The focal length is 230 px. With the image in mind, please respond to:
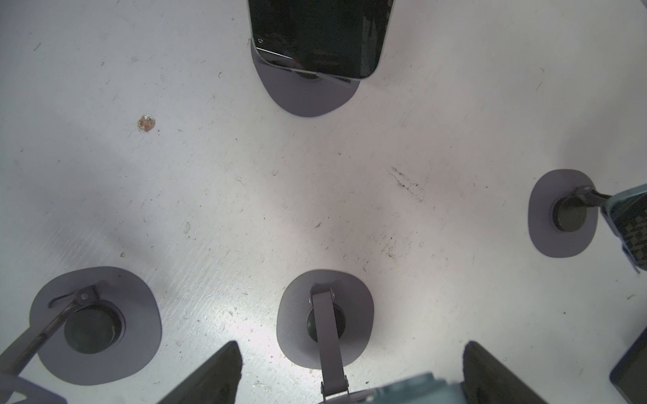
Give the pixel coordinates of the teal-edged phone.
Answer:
(413, 387)

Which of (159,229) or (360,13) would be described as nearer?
(360,13)

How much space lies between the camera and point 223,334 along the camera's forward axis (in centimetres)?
19.0

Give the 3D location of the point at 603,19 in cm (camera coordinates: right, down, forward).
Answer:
(27.3, -17.0, 21.2)

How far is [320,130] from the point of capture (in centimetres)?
19.7

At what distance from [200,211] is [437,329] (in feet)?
0.740

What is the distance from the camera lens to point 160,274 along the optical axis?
189 millimetres

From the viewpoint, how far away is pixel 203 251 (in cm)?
19.1

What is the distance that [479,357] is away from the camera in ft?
0.241

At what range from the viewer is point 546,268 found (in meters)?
0.204

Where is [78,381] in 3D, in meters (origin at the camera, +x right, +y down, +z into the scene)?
(-0.182, 0.126, 0.185)

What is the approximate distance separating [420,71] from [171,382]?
318 millimetres

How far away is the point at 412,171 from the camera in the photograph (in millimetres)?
200

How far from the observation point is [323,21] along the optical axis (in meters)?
0.125

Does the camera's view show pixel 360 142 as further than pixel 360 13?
Yes

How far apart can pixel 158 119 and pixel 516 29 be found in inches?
12.28

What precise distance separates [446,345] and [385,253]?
103mm
